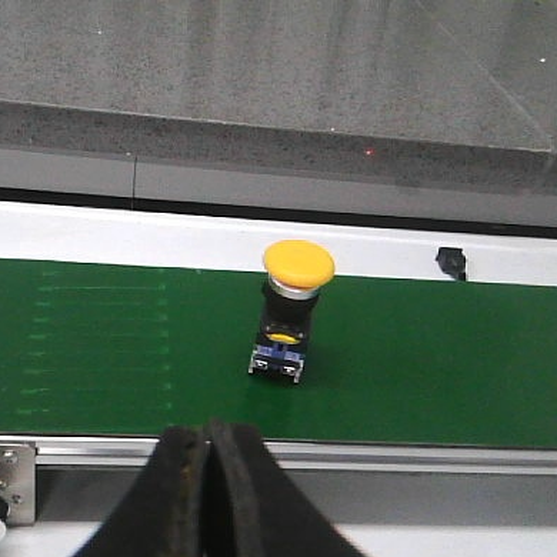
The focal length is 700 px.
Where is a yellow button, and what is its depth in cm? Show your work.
Pixel: (303, 264)
Edges: (264, 264), (333, 264)
Apparent span = 333 − 264 = 69 px
Actual span ≈ 3.4 cm
Distance = focal length × actual span / apparent span = 700 × 3.4 / 69 = 34.5 cm
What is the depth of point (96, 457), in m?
0.358
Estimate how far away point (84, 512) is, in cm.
39.8
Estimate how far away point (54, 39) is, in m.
0.697
